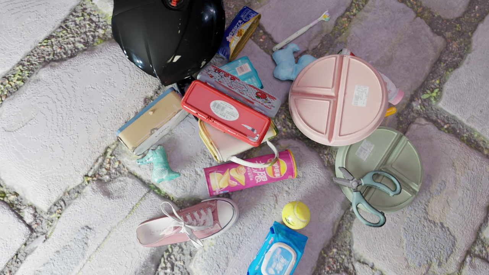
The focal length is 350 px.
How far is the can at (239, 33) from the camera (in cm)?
88.7
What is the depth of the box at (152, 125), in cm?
81.9
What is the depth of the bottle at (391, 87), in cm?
90.4
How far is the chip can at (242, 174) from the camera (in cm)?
82.3
